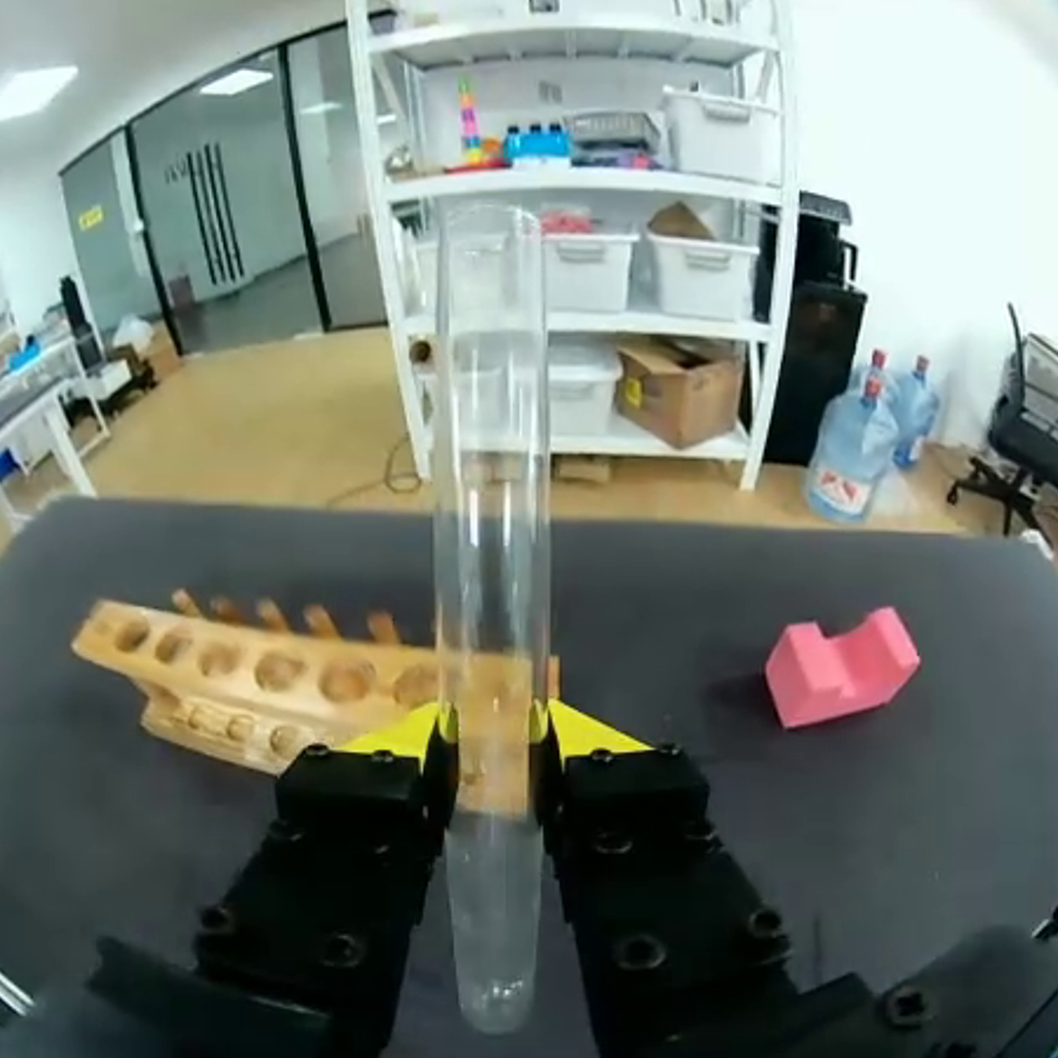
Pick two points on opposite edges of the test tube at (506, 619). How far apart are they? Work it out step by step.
Physical size: about 2.1 cm
Edges: (438, 619), (548, 619)
Apparent size = 548 - 438 = 110 px
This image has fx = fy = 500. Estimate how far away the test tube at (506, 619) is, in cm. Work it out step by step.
Distance from the camera = focal length * physical size / apparent size = 500 * 2.1 / 110 = 9.5 cm
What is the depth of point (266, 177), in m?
2.394
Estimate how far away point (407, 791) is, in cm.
7.0
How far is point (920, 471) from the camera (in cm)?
154.8
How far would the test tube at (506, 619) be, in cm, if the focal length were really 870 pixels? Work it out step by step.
Distance from the camera = focal length * physical size / apparent size = 870 * 2.1 / 110 = 16.6 cm
